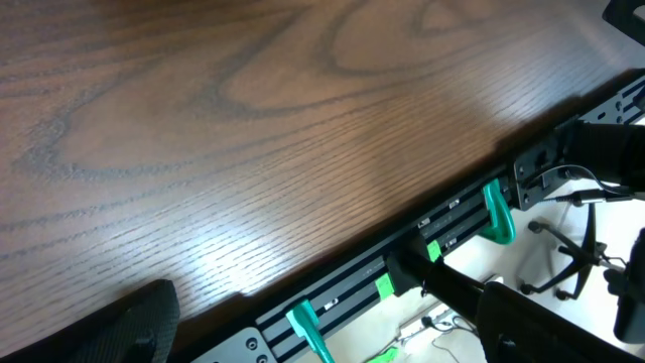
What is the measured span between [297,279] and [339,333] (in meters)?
0.081

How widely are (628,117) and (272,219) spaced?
477mm

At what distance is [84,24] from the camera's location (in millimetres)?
201

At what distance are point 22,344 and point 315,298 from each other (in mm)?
209

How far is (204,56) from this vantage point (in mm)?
233

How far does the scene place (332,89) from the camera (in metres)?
0.277

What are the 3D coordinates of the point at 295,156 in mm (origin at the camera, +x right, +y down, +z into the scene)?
(-24, -21, 276)

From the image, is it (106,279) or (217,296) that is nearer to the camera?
(106,279)

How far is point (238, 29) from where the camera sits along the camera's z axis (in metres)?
0.239

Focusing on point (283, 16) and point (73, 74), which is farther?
point (283, 16)

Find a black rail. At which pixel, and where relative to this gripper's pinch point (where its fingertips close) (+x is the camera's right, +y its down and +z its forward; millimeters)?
(353,293), offset (28, 70, 207)

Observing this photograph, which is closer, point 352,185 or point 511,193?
point 352,185

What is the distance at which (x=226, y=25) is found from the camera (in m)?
0.235

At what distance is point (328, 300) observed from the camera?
293mm

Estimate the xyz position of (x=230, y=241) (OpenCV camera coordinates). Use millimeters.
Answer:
(-77, 49, 267)

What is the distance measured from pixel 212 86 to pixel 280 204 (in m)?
0.107

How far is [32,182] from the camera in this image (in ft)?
0.678

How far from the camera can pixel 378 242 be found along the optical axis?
30.8 cm
